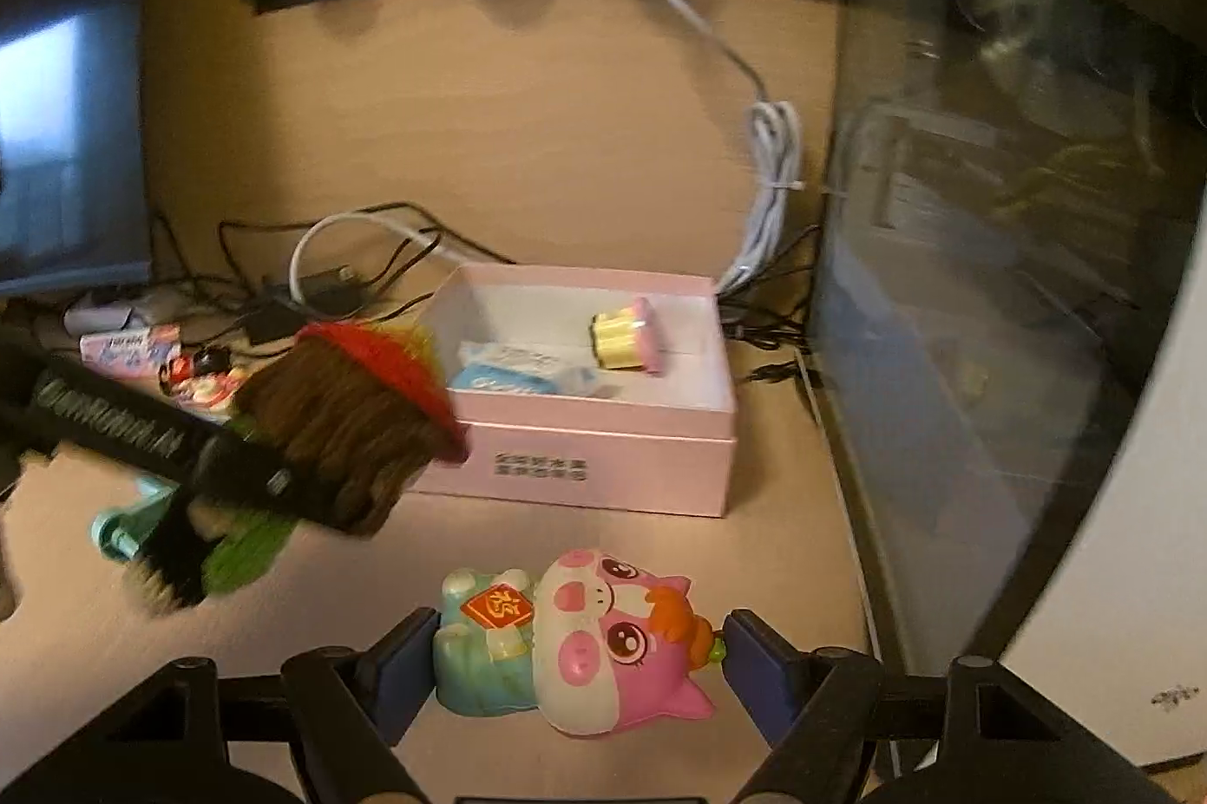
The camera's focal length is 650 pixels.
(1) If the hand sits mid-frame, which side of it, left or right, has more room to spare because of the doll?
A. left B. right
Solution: B
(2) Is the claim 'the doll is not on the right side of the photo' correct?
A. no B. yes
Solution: B
